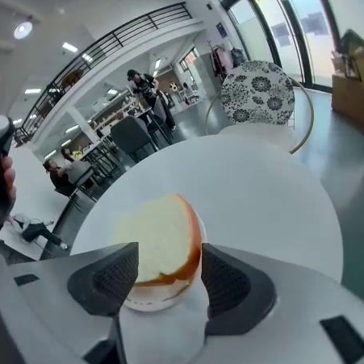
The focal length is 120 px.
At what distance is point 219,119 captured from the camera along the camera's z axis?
6.907 ft

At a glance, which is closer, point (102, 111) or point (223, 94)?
point (223, 94)

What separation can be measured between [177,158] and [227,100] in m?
0.593

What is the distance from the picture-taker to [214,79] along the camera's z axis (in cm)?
350.9

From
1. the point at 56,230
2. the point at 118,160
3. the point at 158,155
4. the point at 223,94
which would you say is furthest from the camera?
the point at 118,160

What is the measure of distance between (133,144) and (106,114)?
3.388 m

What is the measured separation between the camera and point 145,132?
1.343m

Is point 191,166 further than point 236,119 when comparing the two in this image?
No

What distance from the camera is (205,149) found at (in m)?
0.270

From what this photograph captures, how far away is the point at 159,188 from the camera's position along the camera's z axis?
258 millimetres

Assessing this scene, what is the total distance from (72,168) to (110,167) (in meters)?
1.213

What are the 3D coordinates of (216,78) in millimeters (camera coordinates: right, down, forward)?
(1277, -3505, 3415)

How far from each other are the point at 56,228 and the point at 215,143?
3.640 meters

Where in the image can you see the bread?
(158,241)

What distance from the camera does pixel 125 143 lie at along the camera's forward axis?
1329 millimetres

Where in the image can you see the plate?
(149,304)

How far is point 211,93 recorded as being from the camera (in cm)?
424.8

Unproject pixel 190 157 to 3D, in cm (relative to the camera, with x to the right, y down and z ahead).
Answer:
(1.9, -5.5, 27.5)

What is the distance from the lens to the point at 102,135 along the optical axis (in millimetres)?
3695
